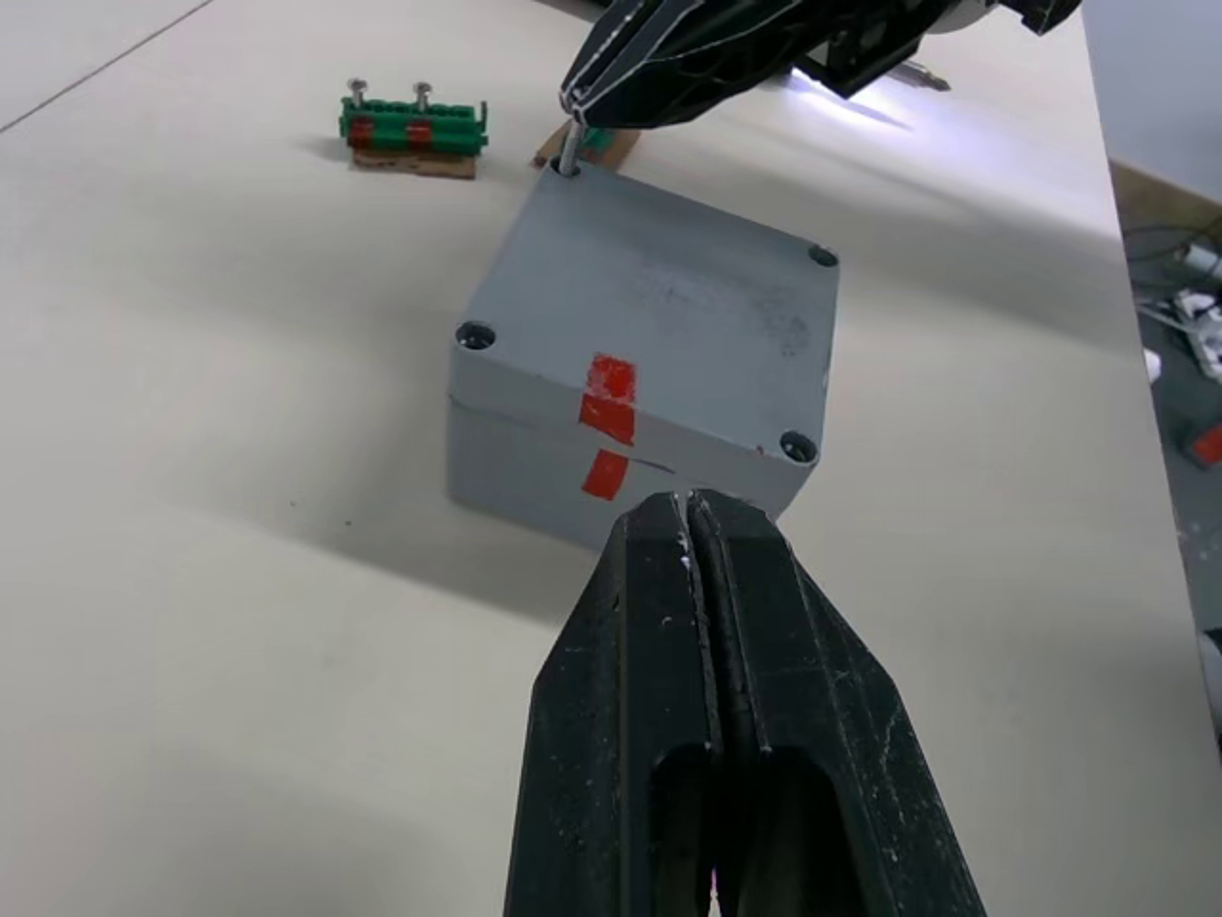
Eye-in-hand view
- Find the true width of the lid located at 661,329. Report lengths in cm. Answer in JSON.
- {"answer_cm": 7.1}
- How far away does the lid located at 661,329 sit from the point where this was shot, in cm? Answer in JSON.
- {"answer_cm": 14.8}
